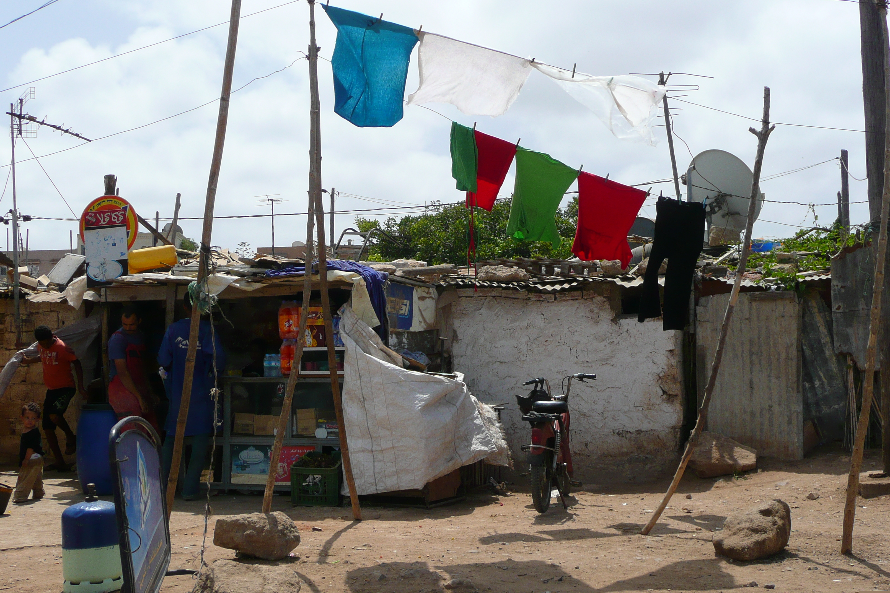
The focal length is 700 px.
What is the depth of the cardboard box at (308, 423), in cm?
732.8
